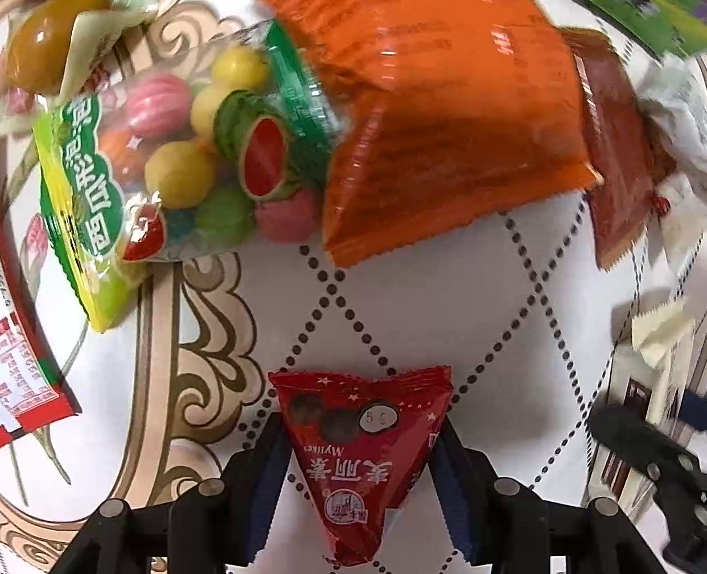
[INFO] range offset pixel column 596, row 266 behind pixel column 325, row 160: 0.034 metres.
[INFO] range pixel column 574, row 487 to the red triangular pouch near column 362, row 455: 0.122 metres.
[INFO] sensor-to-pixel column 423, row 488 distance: 0.117 metres.
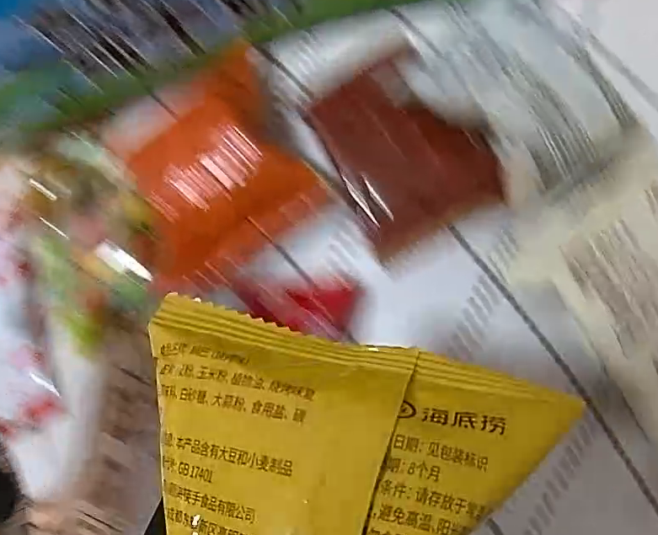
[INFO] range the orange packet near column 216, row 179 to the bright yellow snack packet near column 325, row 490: 0.156 metres.
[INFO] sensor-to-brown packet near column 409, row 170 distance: 0.186 metres.
